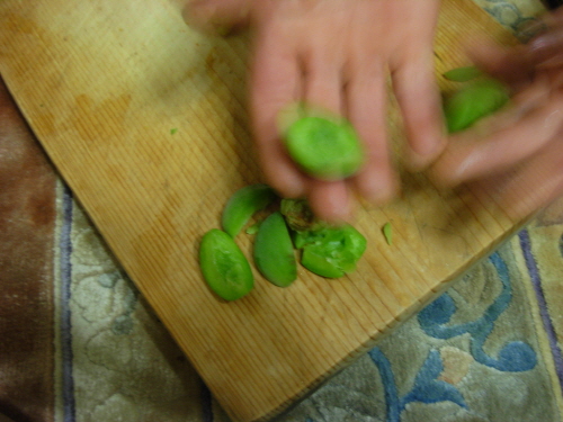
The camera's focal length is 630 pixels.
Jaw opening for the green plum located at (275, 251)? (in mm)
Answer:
21 mm
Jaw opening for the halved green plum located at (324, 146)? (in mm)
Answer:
27 mm
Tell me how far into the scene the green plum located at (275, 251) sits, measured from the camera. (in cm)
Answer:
32.4 cm
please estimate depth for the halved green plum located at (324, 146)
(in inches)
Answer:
10.5 in
